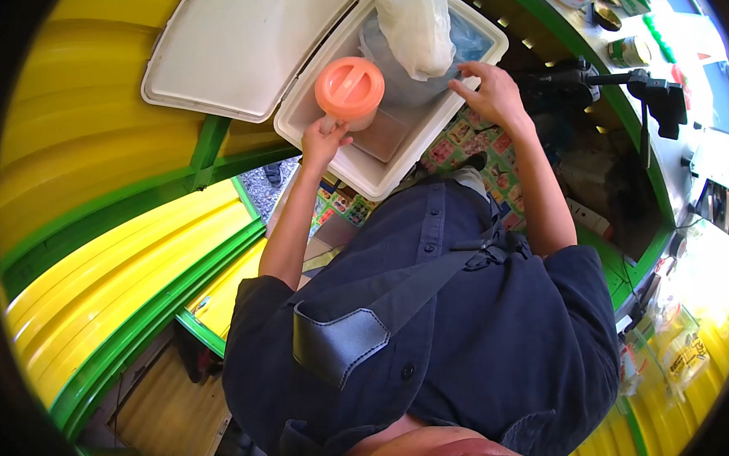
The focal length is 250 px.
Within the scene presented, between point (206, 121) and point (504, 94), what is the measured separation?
0.601 m

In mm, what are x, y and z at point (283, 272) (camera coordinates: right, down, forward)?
(-146, 81, 430)

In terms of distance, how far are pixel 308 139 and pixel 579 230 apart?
3.773ft

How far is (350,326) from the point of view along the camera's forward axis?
0.197 m

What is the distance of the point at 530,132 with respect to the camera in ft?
0.944

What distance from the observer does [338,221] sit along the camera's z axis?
1366 millimetres

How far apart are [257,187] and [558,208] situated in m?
1.728

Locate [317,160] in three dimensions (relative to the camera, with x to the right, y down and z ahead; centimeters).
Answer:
(-8.8, -12.3, 44.9)

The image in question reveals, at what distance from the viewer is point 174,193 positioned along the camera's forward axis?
533mm

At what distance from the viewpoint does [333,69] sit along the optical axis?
0.421m

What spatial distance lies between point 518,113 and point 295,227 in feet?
1.358

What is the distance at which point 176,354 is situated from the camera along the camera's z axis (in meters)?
1.760

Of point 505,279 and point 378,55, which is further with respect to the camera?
point 378,55

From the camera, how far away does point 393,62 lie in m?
0.452

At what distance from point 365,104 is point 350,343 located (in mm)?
420

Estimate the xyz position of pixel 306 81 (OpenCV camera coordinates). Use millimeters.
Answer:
(-129, -314, 465)

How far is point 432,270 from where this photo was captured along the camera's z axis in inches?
9.85

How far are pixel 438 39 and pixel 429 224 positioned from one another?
323 millimetres

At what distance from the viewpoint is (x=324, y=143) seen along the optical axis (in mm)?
451
